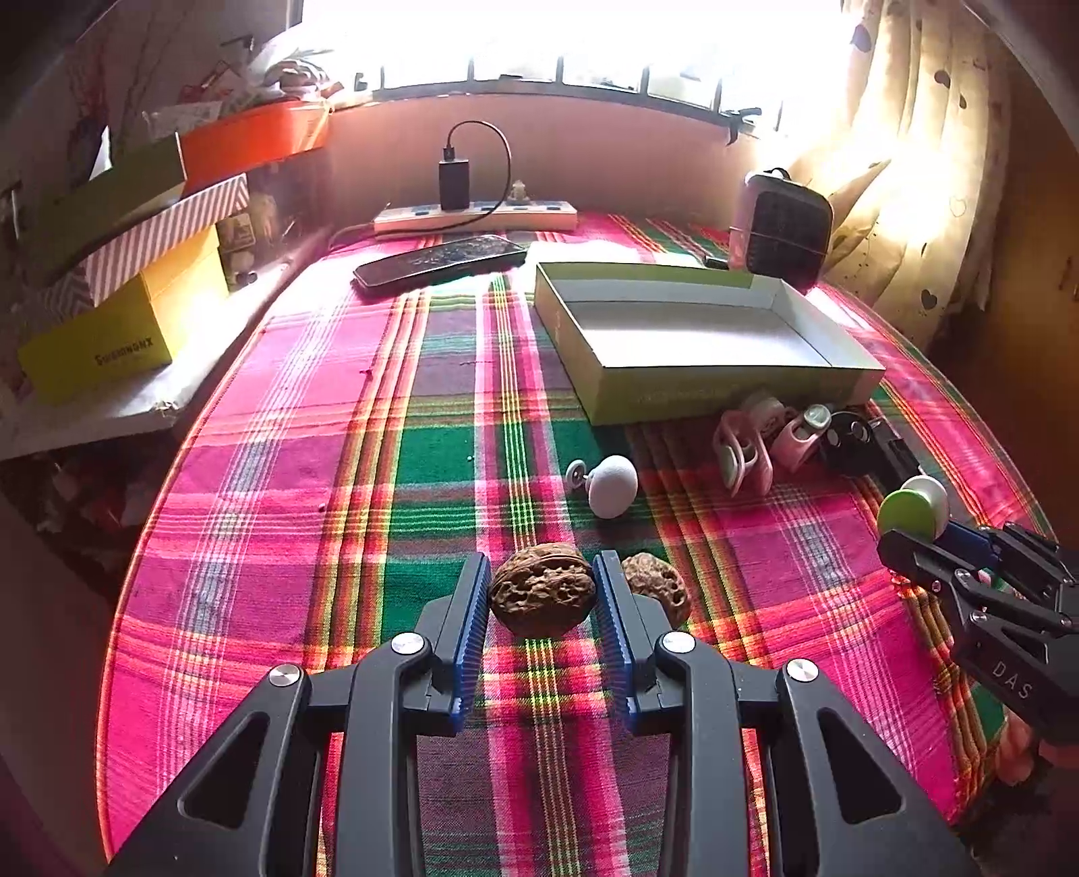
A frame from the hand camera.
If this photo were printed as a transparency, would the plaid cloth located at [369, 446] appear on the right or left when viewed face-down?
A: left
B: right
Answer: B
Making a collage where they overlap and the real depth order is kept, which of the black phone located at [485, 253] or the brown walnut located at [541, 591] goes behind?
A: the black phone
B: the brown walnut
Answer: A
